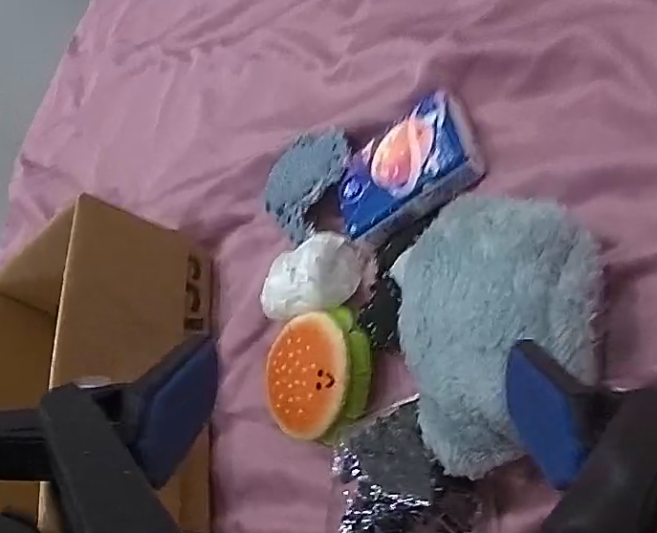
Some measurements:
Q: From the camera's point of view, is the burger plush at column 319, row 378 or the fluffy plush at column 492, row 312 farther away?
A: burger plush
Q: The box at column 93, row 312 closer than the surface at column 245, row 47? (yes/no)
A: Yes
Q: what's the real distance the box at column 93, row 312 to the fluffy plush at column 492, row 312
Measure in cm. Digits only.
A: 21.4
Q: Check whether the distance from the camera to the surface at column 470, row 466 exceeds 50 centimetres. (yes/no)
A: No
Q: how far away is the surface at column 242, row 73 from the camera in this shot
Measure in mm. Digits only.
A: 480
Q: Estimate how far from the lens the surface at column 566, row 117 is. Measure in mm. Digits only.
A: 293
